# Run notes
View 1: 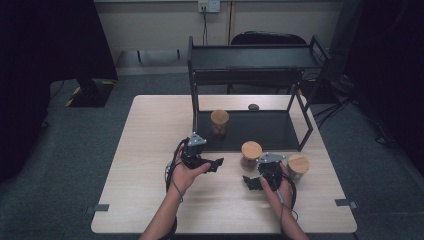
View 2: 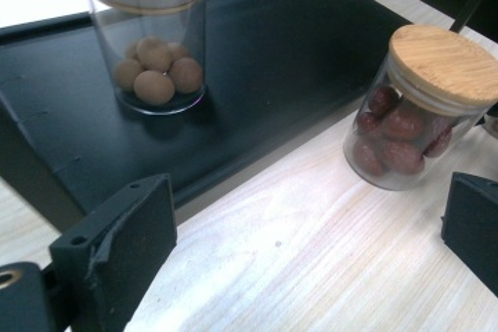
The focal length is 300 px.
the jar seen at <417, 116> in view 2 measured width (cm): 6.1
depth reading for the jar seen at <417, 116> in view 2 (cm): 16.7
